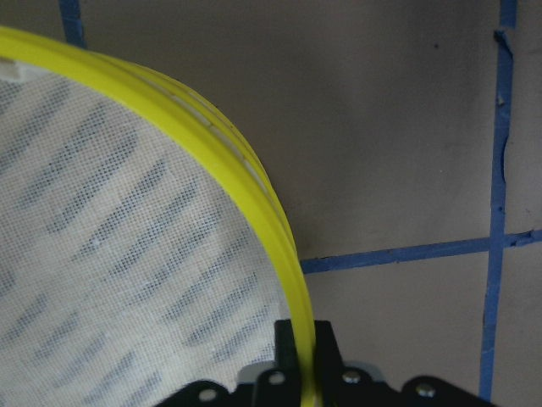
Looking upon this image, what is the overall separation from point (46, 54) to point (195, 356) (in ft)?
0.406

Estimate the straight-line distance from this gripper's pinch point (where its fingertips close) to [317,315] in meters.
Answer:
0.105

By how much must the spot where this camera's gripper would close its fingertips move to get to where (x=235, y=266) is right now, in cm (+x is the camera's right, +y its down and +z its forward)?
(-2.6, -3.3, -0.4)

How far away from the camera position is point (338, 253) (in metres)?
0.251

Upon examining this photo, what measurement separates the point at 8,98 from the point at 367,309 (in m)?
0.228

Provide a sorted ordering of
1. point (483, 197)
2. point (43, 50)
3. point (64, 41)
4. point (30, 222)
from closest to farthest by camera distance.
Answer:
point (43, 50), point (30, 222), point (64, 41), point (483, 197)

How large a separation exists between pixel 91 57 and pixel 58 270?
9.2 cm

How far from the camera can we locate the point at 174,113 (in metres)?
0.099

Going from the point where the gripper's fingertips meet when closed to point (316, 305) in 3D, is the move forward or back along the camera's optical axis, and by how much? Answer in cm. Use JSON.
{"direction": "forward", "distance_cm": 10.0}

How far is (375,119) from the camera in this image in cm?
23.1

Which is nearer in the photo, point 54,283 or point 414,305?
point 54,283

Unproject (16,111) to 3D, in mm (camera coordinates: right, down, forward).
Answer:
(-87, -31, 134)

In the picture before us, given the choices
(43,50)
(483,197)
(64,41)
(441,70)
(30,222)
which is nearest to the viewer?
(43,50)

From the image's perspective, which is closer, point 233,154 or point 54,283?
point 233,154

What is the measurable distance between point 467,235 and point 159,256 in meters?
0.199

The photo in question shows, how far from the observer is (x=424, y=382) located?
0.107m

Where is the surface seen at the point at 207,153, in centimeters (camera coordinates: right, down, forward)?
(-1.7, -1.3, 10.3)

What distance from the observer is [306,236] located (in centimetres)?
24.6

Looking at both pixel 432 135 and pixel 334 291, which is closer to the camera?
pixel 432 135

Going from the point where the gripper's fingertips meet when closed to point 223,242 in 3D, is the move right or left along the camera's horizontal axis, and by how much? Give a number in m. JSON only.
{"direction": "left", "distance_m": 0.031}

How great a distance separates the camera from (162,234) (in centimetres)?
15.3

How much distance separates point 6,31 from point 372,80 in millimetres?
179

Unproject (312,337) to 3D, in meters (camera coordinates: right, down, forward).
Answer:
(0.013, 0.046, 0.135)

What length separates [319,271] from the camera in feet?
0.831

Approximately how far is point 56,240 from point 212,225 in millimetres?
59

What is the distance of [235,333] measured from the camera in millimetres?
163

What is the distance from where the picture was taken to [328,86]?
0.734ft
